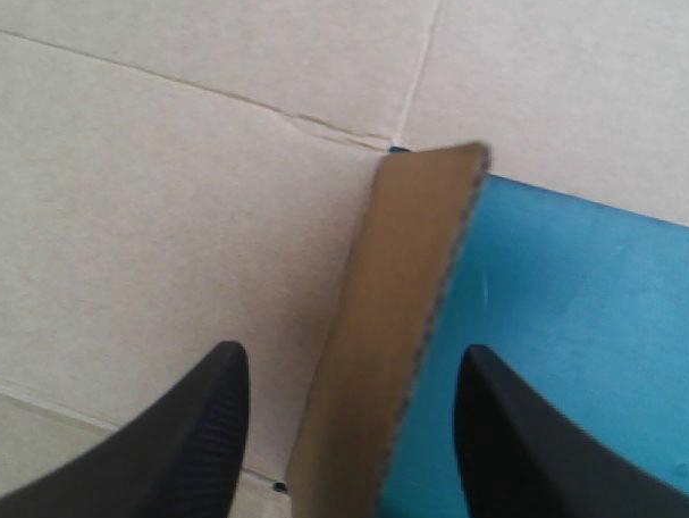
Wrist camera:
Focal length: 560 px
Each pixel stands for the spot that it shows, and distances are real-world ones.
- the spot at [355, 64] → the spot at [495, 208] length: 0.053 meters
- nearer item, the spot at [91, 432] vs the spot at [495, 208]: the spot at [495, 208]
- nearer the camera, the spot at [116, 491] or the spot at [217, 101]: the spot at [116, 491]
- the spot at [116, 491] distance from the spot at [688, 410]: 0.150 meters
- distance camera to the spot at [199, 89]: 0.153 meters
